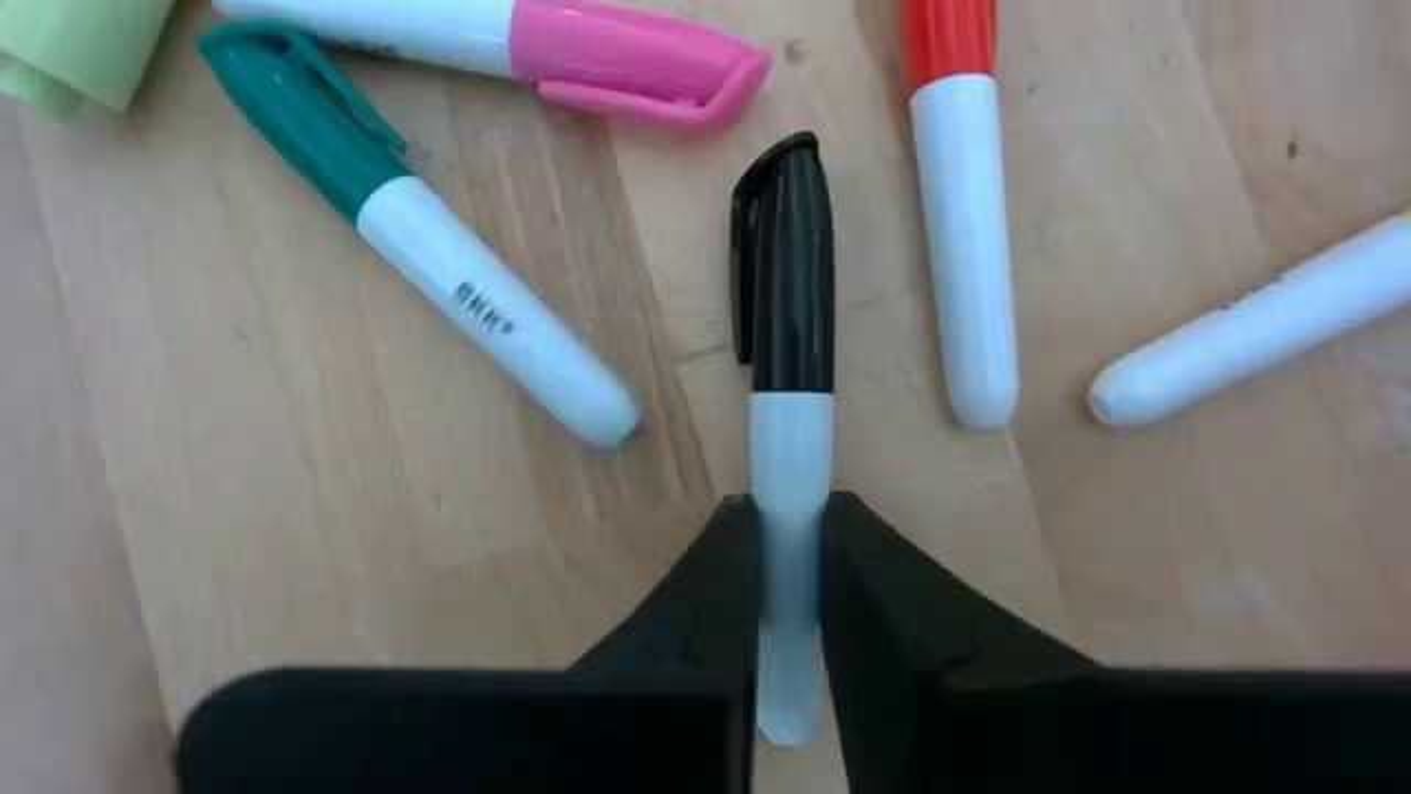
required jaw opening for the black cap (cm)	1.4
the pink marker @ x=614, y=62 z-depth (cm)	9.3
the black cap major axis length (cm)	3.3
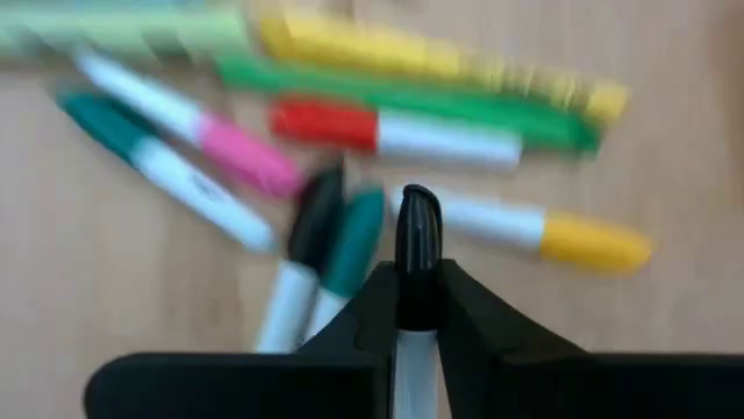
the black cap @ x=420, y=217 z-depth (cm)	8.7
